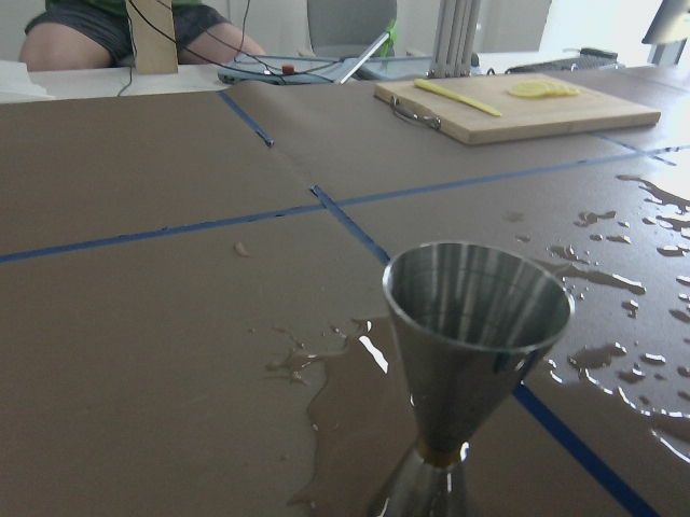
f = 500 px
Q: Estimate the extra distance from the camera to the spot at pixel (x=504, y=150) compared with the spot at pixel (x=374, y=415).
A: 24.8 centimetres
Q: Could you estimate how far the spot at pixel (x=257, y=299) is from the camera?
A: 28.9 centimetres
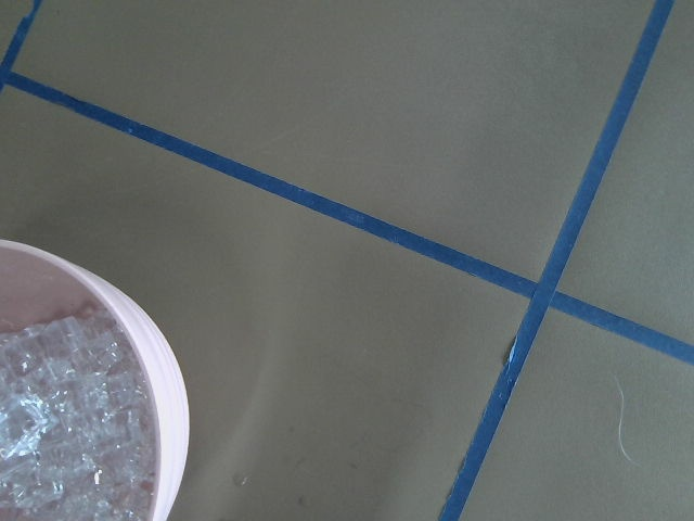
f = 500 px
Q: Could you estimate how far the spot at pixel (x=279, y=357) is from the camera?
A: 31.4 centimetres
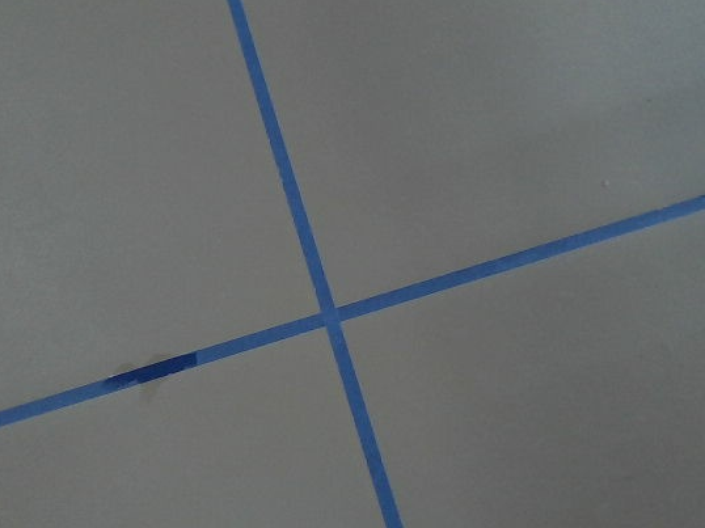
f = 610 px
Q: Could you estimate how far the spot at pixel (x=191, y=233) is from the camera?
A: 42.4 centimetres
